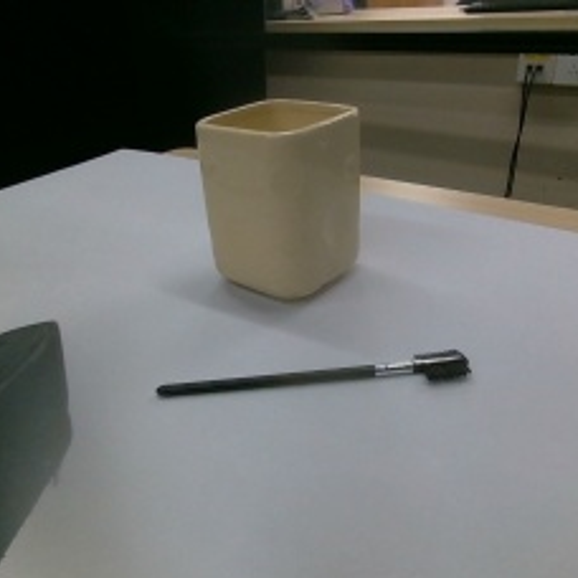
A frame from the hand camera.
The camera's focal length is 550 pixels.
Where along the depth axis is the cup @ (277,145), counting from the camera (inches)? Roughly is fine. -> That's 12 inches.
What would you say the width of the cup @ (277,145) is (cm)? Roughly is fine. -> Roughly 10 centimeters.
